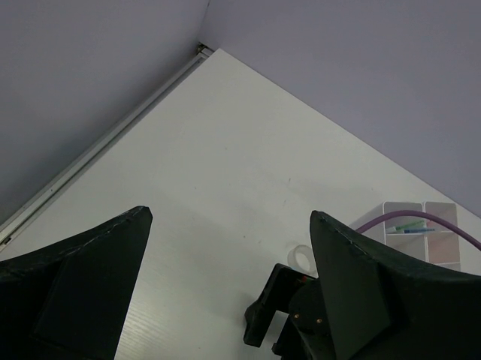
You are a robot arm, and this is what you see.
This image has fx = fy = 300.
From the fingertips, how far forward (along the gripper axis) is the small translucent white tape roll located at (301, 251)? Still 15.2 centimeters.
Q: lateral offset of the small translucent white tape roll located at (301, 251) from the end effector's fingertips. Probably 11.1 centimeters right.
